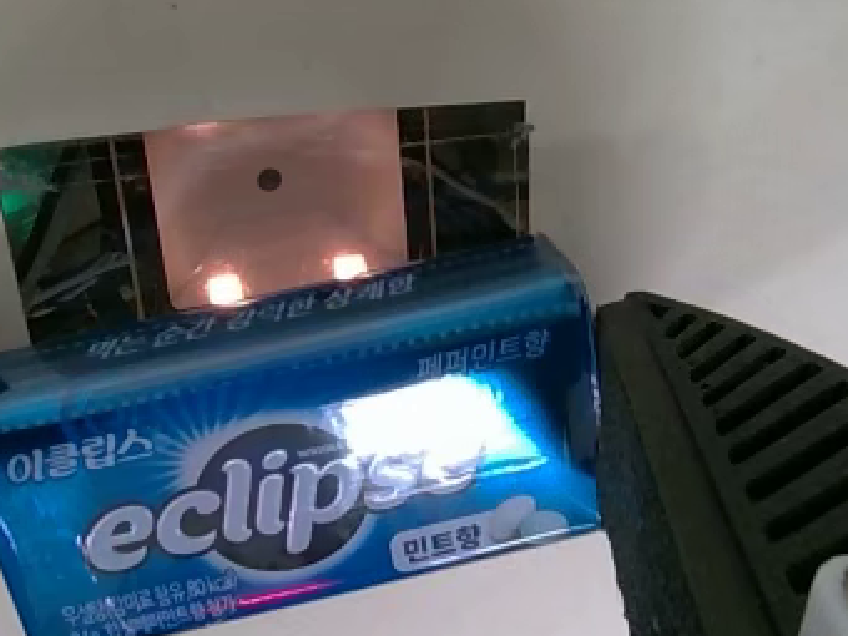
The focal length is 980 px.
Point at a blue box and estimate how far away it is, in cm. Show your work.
Location: (188, 472)
Opposite edges: (256, 303), (323, 595)
Span in pixels = √((323 − 256)² + (595 − 303)²) = 300 px
Actual span ≈ 3.7 cm
Depth = focal length × actual span ÷ span in pixels = 980 × 3.7 ÷ 300 = 12.1 cm
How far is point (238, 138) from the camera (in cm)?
12.2
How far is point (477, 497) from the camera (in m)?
0.12
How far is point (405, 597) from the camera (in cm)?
15.1
